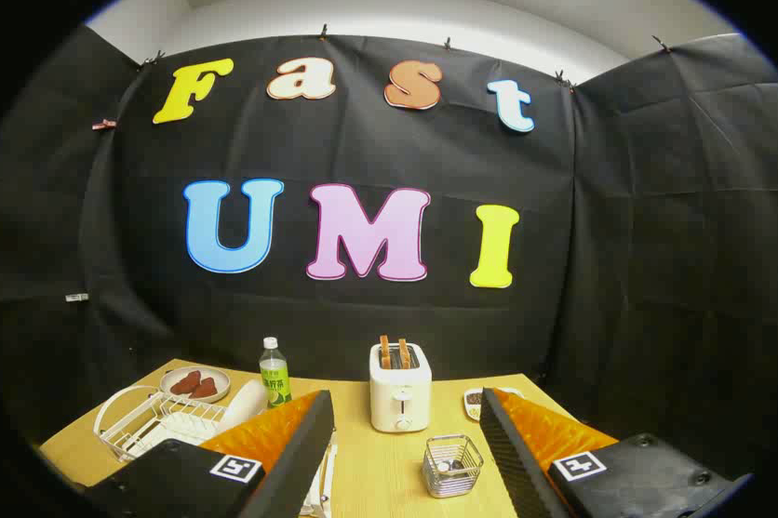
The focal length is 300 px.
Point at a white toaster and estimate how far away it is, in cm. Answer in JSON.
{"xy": [400, 386], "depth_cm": 52.1}
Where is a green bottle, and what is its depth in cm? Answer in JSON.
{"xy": [274, 373], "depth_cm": 54.4}
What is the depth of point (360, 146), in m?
0.808
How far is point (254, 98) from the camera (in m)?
0.706
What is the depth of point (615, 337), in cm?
83.7
